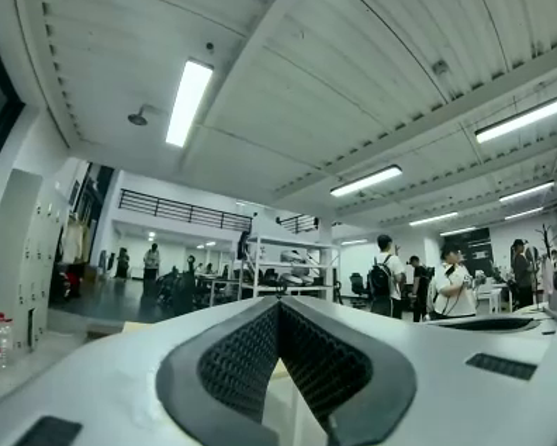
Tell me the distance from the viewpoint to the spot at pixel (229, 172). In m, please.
About 3.46 meters.
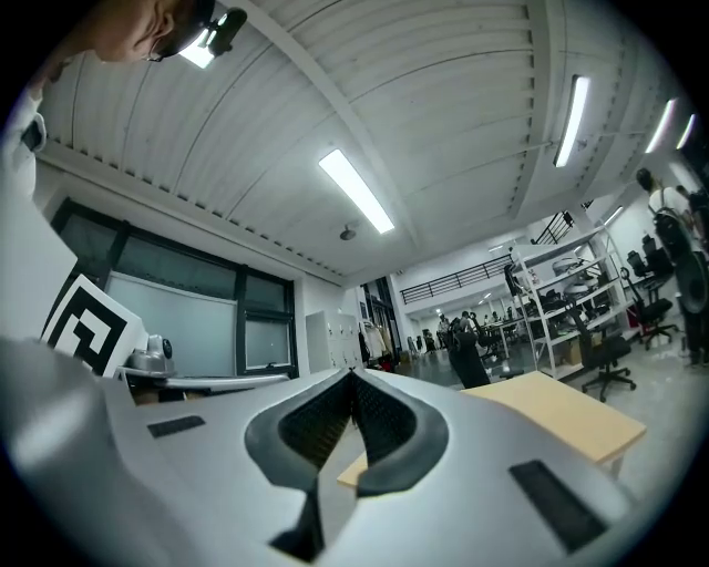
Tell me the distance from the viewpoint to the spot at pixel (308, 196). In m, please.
About 1.70 meters.
